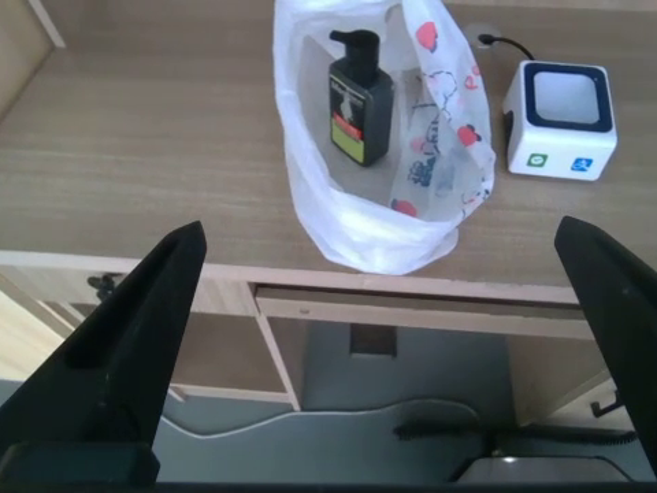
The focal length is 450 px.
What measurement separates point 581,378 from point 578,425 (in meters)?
0.204

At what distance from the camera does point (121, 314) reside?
9.4 cm

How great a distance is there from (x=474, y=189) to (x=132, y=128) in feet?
1.302

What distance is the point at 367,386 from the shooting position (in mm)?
1087

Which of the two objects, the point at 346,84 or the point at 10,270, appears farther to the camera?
the point at 10,270

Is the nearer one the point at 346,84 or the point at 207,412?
the point at 346,84

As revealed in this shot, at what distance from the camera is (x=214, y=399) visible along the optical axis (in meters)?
1.080

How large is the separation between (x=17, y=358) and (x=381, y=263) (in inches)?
33.15

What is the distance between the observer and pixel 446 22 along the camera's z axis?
1.596ft

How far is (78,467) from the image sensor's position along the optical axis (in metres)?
0.064

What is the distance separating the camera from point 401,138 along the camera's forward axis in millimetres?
524

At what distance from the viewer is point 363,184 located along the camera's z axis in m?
0.486

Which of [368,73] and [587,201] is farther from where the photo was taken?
[587,201]

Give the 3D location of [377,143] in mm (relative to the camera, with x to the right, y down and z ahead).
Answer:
(50, -107, 480)

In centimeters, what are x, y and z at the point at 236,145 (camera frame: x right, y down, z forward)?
(-10.6, -11.4, 52.7)

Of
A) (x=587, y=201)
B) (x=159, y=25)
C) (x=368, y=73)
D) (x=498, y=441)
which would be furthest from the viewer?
(x=498, y=441)

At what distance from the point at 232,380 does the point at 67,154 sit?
613 millimetres

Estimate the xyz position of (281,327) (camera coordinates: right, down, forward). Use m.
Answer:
(-0.076, 0.132, 0.733)

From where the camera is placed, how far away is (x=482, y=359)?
1119mm

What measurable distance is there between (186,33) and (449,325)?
0.538 m

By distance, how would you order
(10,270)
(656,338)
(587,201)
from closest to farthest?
(656,338), (587,201), (10,270)

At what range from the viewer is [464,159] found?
1.529 feet

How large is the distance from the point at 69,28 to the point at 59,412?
2.393 feet
